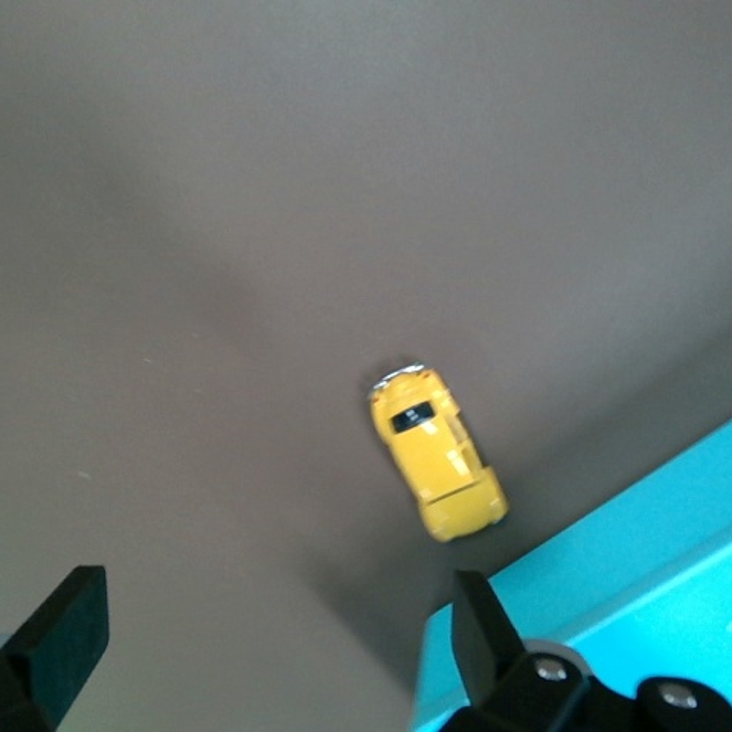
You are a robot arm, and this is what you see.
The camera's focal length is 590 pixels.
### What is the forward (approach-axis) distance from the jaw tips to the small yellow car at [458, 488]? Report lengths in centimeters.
Estimated 17.1 cm.

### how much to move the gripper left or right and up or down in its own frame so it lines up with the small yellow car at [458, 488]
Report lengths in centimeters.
It's 8.9 cm right and 2.9 cm down in the gripper's frame.

